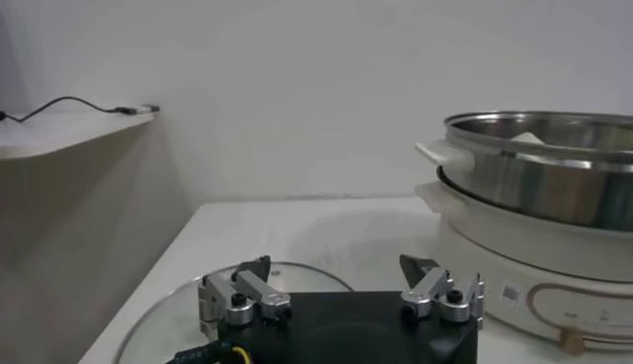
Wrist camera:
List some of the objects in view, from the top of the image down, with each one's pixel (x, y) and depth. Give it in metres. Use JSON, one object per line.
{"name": "black USB cable", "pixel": [128, 111], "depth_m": 0.628}
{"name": "white shelf", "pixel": [44, 133], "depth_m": 0.460}
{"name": "stainless steel steamer pot", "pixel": [573, 168], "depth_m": 0.286}
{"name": "white electric cooker", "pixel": [572, 286], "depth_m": 0.318}
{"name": "clear glass lid", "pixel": [171, 325], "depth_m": 0.394}

